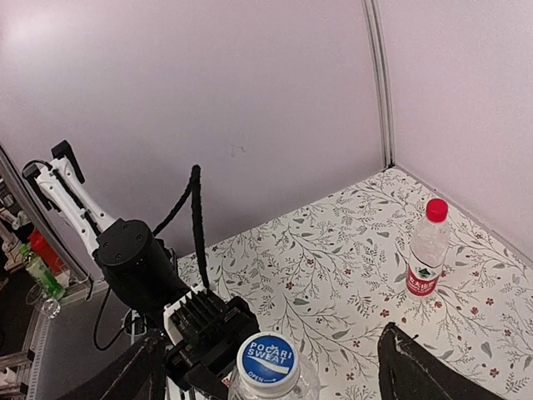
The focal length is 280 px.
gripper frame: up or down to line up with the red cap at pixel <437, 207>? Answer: Down
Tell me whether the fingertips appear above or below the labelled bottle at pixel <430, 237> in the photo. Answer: Below
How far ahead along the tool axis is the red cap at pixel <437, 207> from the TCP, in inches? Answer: 9.3 inches
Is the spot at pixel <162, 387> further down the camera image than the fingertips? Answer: Yes
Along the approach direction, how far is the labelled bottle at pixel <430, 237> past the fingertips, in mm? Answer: 240 millimeters
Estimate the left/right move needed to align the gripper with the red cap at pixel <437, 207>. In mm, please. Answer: Right 229 millimeters
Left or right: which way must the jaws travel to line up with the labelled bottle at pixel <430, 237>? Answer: Right
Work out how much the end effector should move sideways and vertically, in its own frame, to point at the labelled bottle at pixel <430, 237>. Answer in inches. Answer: Right 9.2 inches, then down 4.6 inches
